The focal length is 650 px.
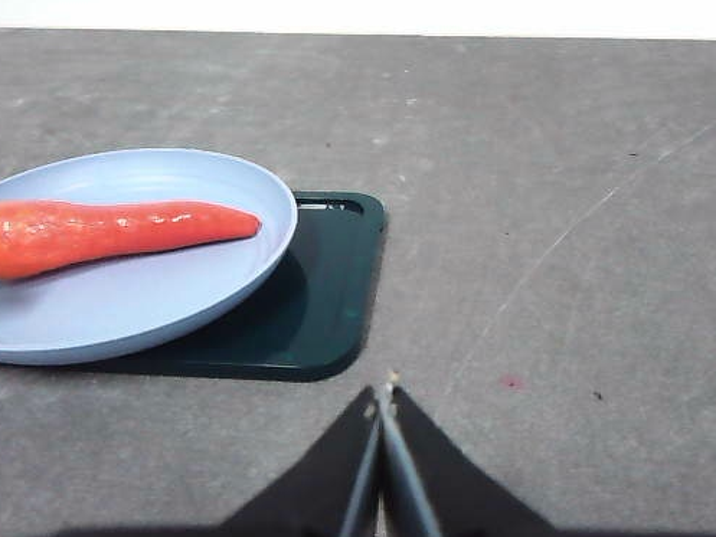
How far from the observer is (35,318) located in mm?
325

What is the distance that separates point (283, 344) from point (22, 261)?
139mm

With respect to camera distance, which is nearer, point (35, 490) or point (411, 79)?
point (35, 490)

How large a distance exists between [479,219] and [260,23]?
18.24 inches

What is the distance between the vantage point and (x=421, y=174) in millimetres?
455

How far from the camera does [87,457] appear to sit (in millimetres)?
267

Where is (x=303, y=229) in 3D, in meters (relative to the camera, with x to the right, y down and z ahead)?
(-0.033, -0.024, 0.396)

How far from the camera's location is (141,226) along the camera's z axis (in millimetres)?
353

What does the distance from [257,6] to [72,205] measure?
0.47 m

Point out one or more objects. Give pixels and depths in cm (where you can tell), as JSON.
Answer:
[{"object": "black tray", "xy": [320, 308], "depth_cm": 33.1}, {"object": "plate", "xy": [185, 301]}]

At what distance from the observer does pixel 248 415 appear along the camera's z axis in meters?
0.28

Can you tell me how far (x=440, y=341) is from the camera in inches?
12.31

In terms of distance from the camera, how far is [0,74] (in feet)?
2.15

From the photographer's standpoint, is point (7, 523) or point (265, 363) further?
point (265, 363)

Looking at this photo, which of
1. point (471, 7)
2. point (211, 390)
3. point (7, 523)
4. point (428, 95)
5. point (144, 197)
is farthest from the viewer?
point (471, 7)

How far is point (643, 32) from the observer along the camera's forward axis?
2.245 ft

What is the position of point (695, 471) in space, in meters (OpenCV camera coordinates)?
(0.129, 0.078, 0.245)

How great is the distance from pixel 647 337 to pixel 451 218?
142mm
